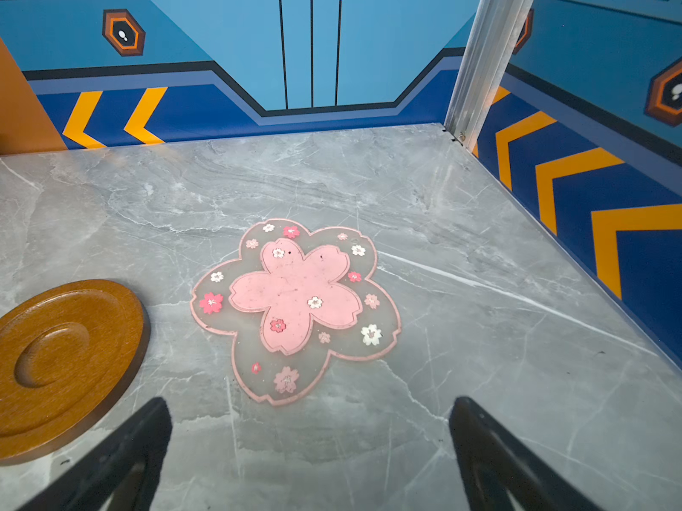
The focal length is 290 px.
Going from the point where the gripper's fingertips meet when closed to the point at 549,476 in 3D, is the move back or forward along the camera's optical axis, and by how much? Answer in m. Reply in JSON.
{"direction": "back", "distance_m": 0.027}

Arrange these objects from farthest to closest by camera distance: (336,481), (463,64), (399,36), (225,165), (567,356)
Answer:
(463,64), (399,36), (225,165), (567,356), (336,481)

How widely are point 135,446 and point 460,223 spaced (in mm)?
285

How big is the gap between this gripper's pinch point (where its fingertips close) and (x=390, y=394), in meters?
0.097

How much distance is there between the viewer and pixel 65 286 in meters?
0.196

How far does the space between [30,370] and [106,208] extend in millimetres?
160

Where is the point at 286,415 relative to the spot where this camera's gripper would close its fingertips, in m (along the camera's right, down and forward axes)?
(-0.022, 0.038, 0.070)

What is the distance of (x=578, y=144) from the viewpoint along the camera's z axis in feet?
1.055

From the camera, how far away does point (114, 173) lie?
1.018 ft

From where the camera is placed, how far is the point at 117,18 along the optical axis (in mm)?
299

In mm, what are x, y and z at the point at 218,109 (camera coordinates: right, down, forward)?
(-176, -195, 390)

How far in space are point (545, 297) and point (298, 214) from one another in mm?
213

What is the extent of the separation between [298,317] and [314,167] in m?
0.191

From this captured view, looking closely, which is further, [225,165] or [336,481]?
[225,165]

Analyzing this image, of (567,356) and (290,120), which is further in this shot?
(290,120)

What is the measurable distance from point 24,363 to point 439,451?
0.259 m

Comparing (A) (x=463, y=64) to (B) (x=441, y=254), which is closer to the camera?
(B) (x=441, y=254)

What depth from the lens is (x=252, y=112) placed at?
403mm

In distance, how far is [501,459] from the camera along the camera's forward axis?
7.7cm

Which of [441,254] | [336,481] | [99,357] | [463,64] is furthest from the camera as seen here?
[463,64]

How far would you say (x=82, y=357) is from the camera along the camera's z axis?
0.170m

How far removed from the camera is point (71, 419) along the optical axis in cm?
14.5

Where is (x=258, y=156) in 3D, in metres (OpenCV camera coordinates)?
(-0.105, -0.117, 0.350)

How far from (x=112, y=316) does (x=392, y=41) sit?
1.411 feet

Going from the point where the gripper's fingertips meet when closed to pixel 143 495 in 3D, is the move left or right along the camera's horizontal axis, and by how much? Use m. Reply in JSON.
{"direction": "left", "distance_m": 0.047}

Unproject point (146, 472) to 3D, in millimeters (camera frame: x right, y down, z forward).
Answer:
(-57, 59, 79)

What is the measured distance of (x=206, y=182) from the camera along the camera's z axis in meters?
0.306
